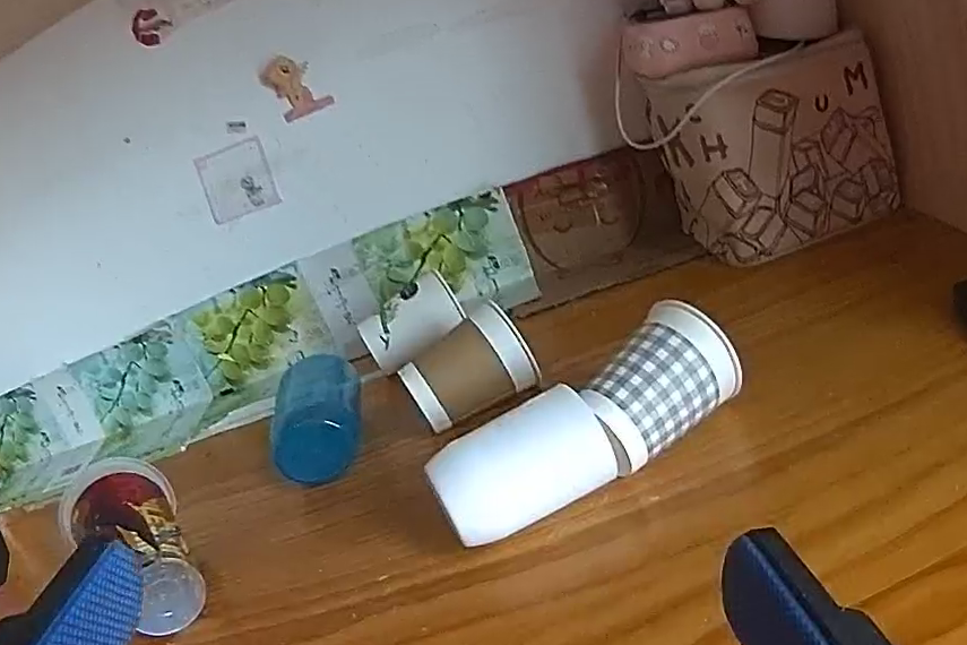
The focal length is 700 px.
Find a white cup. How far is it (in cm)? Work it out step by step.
Position in the image: (540, 456)
Edges: (443, 507), (601, 424)
Apparent size = sqrt((601 - 443)^2 + (507 - 424)^2) = 178 px
Physical size ≈ 9.1 cm
Distance from the camera = focal length * physical size / apparent size = 700 * 9.1 / 178 = 35.8 cm
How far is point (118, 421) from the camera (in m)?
0.750
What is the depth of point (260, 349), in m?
0.719
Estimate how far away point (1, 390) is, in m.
0.737
